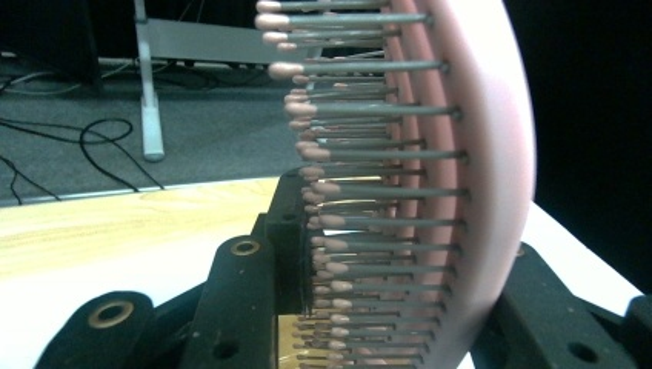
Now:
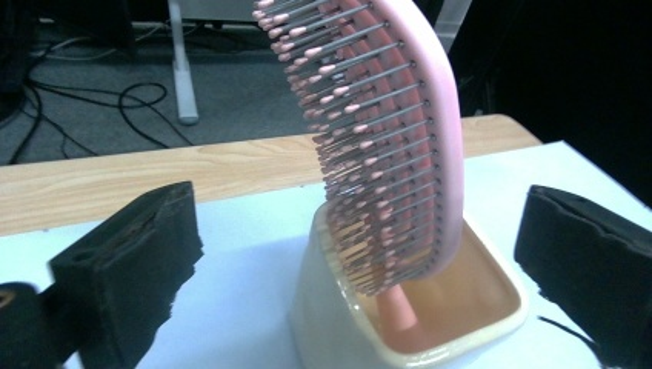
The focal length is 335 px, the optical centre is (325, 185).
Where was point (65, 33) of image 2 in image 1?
[28, 67]
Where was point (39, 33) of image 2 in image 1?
[1, 67]
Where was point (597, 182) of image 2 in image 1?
[542, 224]
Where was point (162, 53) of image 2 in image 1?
[130, 89]
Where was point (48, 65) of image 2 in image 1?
[6, 99]
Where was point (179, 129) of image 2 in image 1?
[143, 166]
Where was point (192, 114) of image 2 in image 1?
[158, 151]
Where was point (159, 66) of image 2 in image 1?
[126, 102]
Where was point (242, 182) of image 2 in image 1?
[184, 231]
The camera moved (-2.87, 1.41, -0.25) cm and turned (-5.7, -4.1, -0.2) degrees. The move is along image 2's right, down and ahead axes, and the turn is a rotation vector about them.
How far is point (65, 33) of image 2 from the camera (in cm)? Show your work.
Match in image 1: (28, 67)
Lens distortion: small
Corrected for the turn = (28, 67) rotated by (5.7, 4.1, 0.2) degrees = (58, 35)
Shift in x = 58 - 65 = -7 px, too small to triangulate
Estimated depth ≈ 155.0 cm
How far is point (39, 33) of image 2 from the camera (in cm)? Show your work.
Match in image 1: (1, 67)
Lens distortion: small
Corrected for the turn = (1, 67) rotated by (5.7, 4.1, 0.2) degrees = (33, 36)
Shift in x = 33 - 39 = -6 px, too small to triangulate
Estimated depth ≈ 151.2 cm
